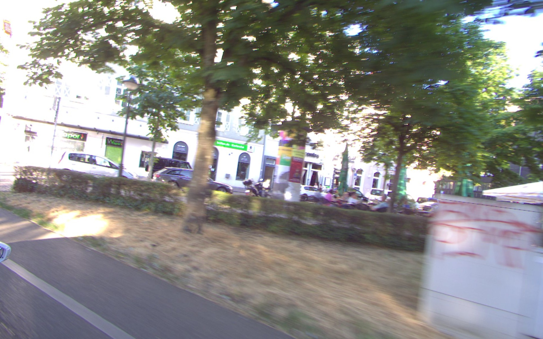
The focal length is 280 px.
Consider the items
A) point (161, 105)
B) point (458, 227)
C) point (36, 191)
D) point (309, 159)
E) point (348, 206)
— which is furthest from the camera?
point (309, 159)

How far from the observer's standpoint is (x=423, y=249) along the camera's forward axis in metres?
6.70

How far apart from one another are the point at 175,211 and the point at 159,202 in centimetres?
58

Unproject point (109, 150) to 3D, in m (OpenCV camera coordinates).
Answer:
(-13.50, -2.11, 23.05)

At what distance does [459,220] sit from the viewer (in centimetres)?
291

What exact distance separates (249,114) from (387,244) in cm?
527

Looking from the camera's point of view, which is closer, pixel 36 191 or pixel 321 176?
pixel 36 191

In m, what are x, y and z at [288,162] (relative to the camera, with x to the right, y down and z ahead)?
(0.73, -0.65, 12.83)

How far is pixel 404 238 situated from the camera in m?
6.69

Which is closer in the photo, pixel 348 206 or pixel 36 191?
pixel 36 191

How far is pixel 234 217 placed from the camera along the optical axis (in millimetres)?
7041

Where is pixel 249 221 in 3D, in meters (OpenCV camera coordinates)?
(-0.57, 1.05, 6.94)

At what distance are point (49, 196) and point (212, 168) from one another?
606 centimetres

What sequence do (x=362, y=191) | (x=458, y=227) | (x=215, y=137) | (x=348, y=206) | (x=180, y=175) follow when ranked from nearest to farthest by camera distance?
(x=458, y=227)
(x=215, y=137)
(x=348, y=206)
(x=180, y=175)
(x=362, y=191)

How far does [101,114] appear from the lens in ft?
74.4

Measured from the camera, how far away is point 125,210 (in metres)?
7.39

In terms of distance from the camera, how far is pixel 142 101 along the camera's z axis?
12.6 metres

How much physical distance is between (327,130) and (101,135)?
22.0m

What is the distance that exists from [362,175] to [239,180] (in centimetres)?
1626

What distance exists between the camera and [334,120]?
803 centimetres

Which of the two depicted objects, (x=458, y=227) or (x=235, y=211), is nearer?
(x=458, y=227)

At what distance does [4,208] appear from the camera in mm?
6385

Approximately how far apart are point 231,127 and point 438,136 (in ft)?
61.2
